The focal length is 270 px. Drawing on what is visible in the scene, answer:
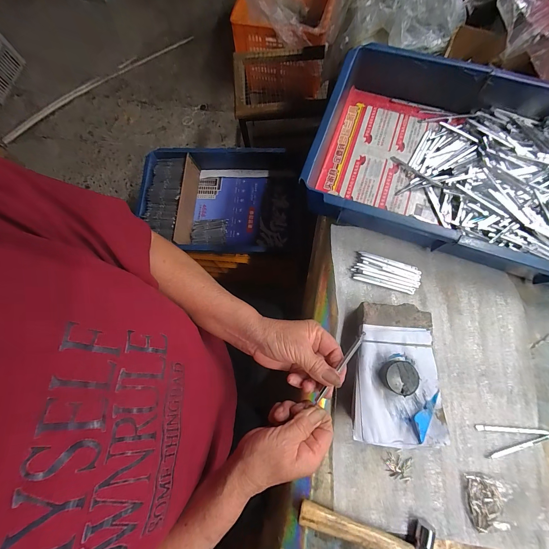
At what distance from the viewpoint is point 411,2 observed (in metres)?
0.466

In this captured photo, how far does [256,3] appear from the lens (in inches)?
31.07

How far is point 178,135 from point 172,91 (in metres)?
0.265

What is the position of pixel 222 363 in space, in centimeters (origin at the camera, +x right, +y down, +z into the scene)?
(-6.9, 11.8, 35.7)

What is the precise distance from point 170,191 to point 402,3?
1.956ft

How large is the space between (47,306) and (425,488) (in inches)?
17.64

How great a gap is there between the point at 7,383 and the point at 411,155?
54.3cm

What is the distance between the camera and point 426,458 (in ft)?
1.133

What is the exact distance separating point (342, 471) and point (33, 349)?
14.37 inches

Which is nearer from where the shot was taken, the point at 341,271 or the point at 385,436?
the point at 385,436

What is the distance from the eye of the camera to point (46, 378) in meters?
0.169

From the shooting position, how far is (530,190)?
38.9 cm

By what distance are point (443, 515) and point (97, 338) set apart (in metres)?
0.437

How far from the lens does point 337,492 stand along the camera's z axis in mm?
344

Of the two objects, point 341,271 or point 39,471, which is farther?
point 341,271

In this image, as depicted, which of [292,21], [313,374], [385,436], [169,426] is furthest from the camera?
[292,21]

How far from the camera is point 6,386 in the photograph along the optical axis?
15.3cm

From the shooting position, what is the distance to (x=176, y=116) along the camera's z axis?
110.0cm

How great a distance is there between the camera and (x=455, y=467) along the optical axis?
34.1 centimetres

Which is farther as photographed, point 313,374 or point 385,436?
point 385,436

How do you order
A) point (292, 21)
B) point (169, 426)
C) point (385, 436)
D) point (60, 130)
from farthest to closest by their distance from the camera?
point (60, 130)
point (292, 21)
point (385, 436)
point (169, 426)

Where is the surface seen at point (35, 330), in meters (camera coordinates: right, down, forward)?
(-0.149, 0.035, 0.169)

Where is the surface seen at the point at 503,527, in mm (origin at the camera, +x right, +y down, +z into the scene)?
(263, 290, 309)
